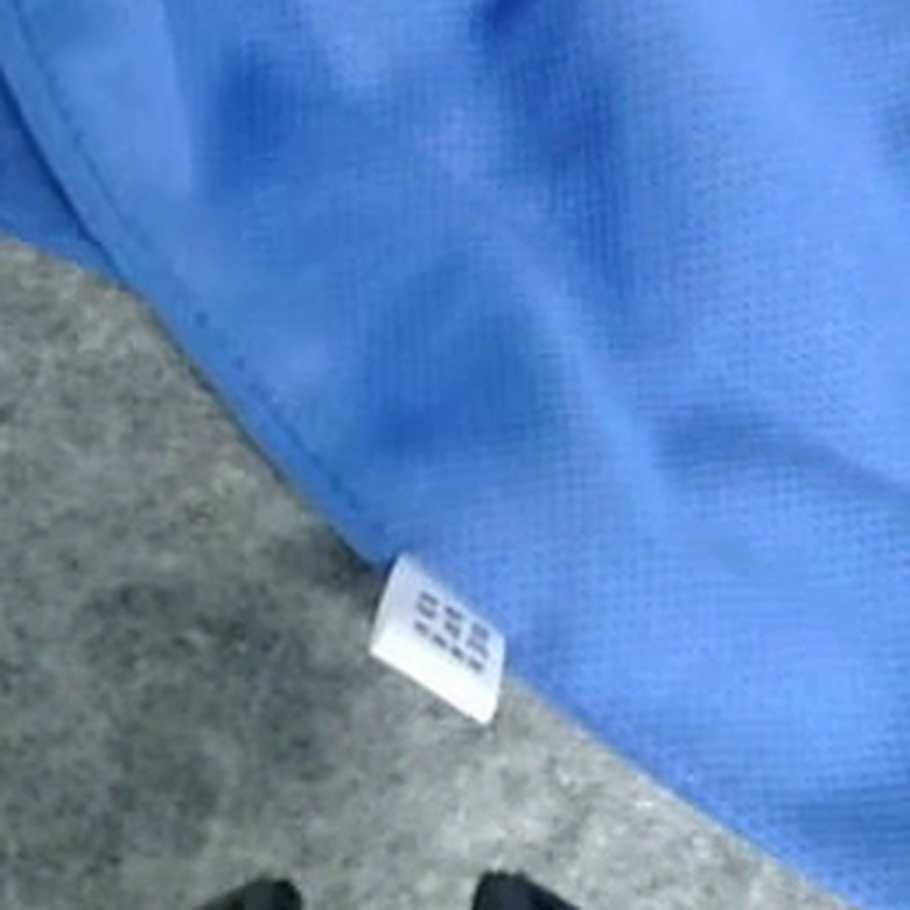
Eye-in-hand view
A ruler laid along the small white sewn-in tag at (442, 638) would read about 1.6 cm.
